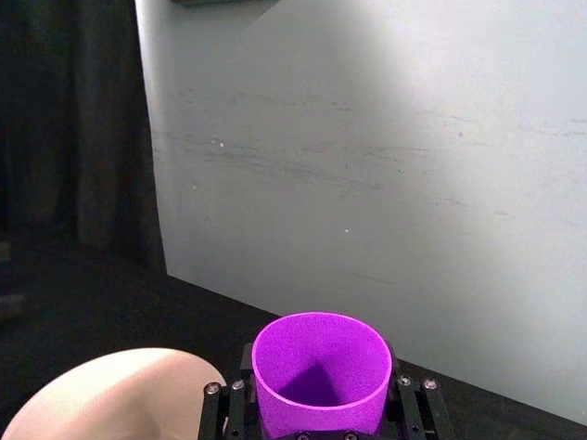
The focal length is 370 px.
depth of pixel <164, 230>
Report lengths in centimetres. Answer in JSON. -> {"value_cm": 103.3}
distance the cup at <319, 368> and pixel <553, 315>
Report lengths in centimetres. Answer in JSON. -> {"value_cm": 62.8}
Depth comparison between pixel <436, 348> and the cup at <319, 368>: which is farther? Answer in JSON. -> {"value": "pixel <436, 348>"}
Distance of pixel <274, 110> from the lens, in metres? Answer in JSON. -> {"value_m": 0.774}
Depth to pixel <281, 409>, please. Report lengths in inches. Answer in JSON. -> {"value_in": 4.8}
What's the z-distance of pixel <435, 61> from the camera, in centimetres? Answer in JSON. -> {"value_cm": 60.9}
